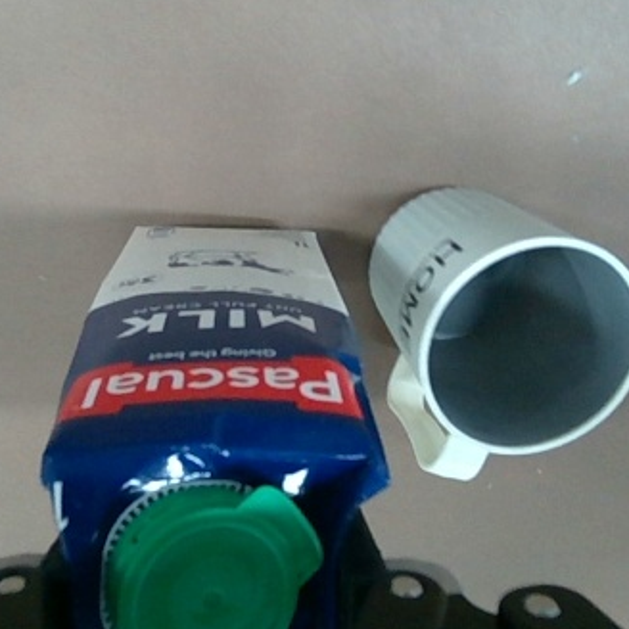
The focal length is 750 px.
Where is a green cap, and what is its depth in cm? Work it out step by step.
Location: (209, 568)
Opposite edges: (106, 588), (298, 588)
Size in pixels = 298 - 106 = 192 px
True size ≈ 3.1 cm
Distance from the camera = focal length · true size / size in pixels = 750 · 3.1 / 192 = 12.1 cm
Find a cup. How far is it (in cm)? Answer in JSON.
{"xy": [516, 319], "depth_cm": 31.9}
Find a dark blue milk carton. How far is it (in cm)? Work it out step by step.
Location: (213, 453)
Opposite edges: (43, 475), (386, 475)
Size in pixels = 386 - 43 = 343 px
True size ≈ 5.9 cm
Distance from the camera = focal length · true size / size in pixels = 750 · 5.9 / 343 = 12.9 cm
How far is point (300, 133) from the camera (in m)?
0.32
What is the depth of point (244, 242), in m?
0.26
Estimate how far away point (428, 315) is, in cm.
24.4
